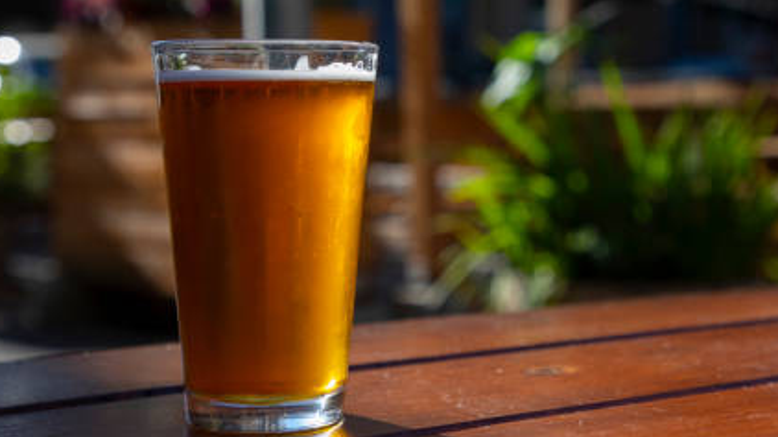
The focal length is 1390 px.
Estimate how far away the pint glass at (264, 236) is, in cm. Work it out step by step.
Edge pixels: (264, 40), (264, 435)
Actual size ≈ 19.4 cm
Size in pixels = 435 − 40 = 395 px
Depth = focal length × actual size ÷ size in pixels = 1390 × 19.4 ÷ 395 = 68.3 cm
